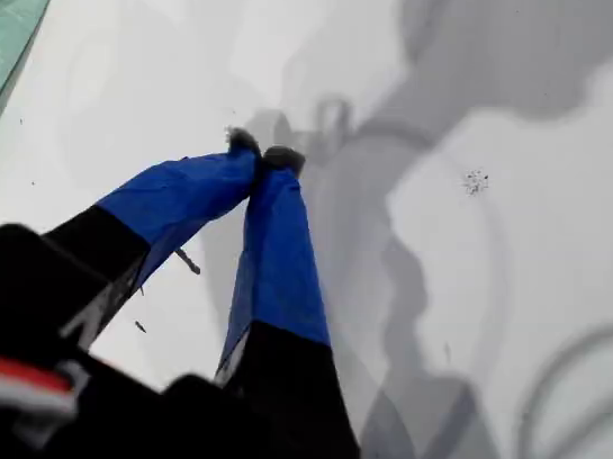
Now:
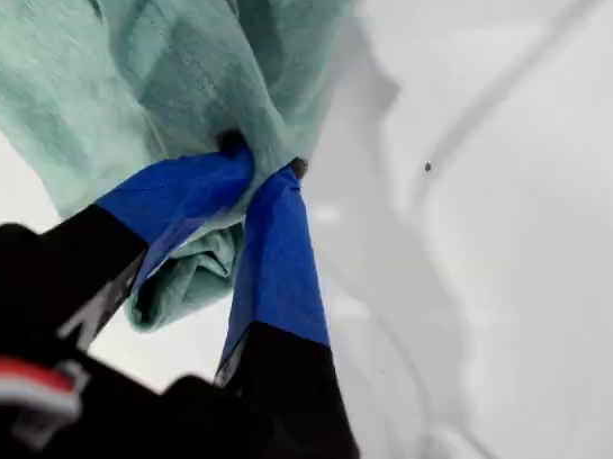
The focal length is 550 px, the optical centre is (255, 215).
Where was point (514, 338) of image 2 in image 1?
[364, 39]
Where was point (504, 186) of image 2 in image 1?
out of view
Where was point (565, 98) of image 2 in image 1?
out of view
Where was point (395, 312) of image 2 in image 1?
[228, 63]
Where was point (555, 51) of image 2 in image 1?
out of view
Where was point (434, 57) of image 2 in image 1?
out of view
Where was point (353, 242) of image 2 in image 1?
out of view
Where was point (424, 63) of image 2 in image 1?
out of view
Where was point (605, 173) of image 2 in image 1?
out of view
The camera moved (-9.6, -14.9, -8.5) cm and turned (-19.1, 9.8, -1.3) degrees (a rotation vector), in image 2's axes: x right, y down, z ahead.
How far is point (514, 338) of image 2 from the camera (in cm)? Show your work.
In image 1: (364, 39)
Lens distortion: small
Without the rotation = (364, 39) rotated by (19.1, -9.8, 1.3) degrees = (286, -188)
Disparity in y = -188 - 338 = -526 px
Pixels from centre = -188 - 215 = -403 px
Depth = (focal length * move down - pixels from centre * move ahead) / disparity = (550 * (-14.9) - (-403) * (-8.5)) / (-526) = (-8195 - 3425.5) / (-526) = -11620.5 / (-526) = 22.1 cm
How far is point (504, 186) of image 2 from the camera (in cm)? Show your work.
In image 1: out of view, so can't triangulate
Estimated depth ≈ 20.3 cm
